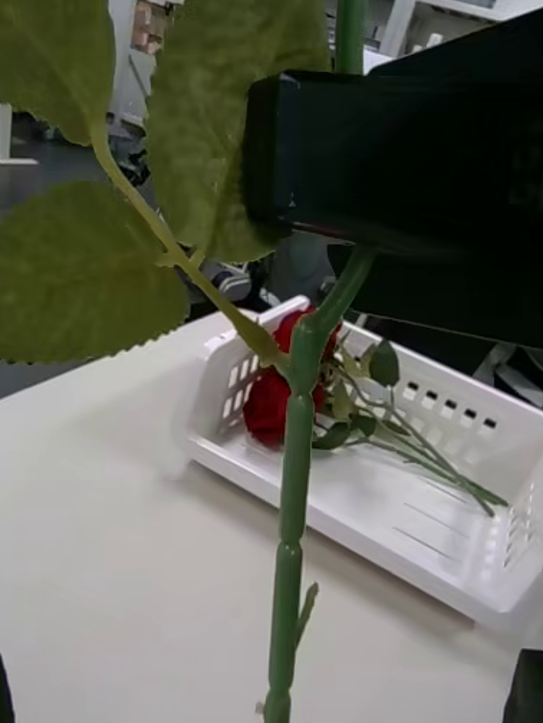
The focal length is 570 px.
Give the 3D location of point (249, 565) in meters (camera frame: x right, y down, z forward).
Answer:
(-0.019, 0.174, 0.472)

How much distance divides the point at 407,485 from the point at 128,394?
1.087ft

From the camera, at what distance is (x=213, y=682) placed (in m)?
0.372

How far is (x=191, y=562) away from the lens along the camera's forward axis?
456 millimetres

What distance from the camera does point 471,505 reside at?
2.053 feet

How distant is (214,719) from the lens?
0.349m

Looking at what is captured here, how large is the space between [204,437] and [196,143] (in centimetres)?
50.1

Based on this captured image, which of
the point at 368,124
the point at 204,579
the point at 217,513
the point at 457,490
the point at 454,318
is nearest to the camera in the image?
the point at 368,124

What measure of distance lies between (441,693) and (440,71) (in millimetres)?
435

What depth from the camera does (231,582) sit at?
45.0 cm

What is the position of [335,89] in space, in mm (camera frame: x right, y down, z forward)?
(10, -42, 90)

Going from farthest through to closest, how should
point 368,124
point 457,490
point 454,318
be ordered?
point 457,490
point 454,318
point 368,124

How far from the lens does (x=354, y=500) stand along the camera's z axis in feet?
1.885

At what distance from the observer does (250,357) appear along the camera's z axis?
62.3 centimetres

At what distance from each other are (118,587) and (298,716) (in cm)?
15.8

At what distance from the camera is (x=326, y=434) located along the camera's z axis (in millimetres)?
631

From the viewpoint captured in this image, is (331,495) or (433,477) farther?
(433,477)

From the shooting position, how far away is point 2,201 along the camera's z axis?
345.8 centimetres

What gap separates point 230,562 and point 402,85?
1.425ft

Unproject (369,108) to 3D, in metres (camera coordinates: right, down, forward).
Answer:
(0.016, -0.041, 0.092)

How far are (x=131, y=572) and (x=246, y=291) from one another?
1960 mm

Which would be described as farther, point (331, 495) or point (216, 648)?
point (331, 495)

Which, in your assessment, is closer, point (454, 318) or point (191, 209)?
point (191, 209)
